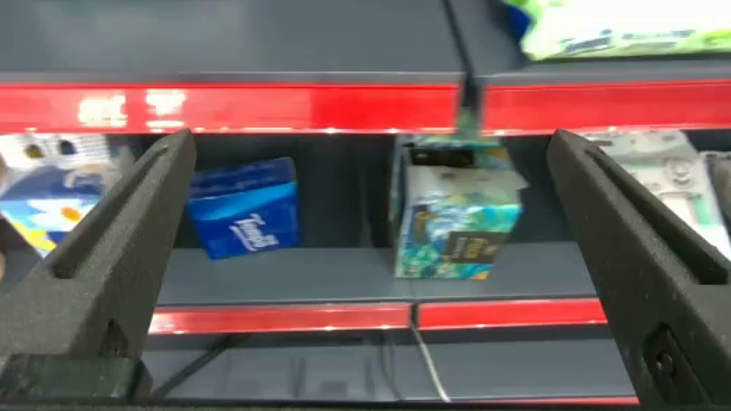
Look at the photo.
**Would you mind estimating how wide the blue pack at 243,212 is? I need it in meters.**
Approximately 0.150 meters.

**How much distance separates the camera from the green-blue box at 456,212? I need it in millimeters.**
Close to 560 millimeters.

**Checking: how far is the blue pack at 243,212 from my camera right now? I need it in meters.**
Its depth is about 0.656 meters.

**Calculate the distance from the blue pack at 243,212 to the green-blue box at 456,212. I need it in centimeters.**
29.1 centimeters or so.

